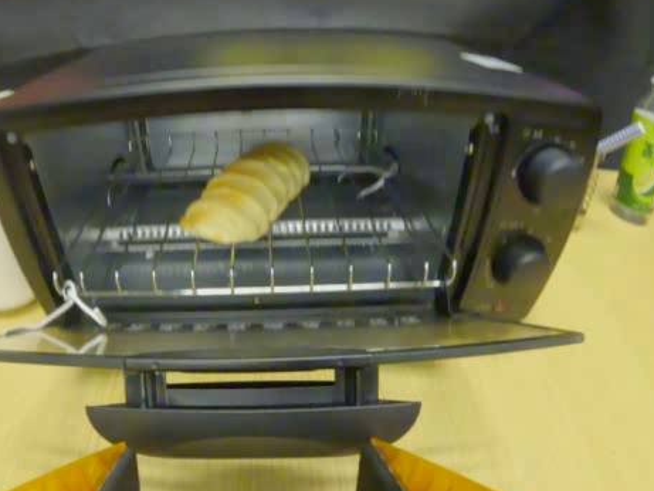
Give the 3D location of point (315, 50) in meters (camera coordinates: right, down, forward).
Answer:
(-0.003, -0.145, 0.278)

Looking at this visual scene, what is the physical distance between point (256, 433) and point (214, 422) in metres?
0.014

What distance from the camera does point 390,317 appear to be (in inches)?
11.28

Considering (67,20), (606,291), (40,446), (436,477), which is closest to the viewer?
(436,477)

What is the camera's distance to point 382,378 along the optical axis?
0.279 m

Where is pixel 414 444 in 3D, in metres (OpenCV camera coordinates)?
(0.054, 0.126, 0.237)

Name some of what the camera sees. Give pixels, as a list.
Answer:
- wire rack (256, 268)
- ridged golden bread roll (248, 192)
- green bottle (646, 152)
- wooden table (653, 422)

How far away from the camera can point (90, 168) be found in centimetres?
29.3

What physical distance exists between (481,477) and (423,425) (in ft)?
0.168

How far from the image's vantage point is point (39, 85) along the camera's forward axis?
0.708 feet

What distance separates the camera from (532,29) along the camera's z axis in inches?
23.74

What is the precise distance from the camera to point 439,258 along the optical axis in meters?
0.297

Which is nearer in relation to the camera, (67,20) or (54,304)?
(54,304)

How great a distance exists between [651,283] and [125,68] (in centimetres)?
48.6

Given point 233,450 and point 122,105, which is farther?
point 122,105

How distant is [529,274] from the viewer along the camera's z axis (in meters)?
0.263

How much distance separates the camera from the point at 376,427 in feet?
0.475

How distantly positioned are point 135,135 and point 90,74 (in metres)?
0.166
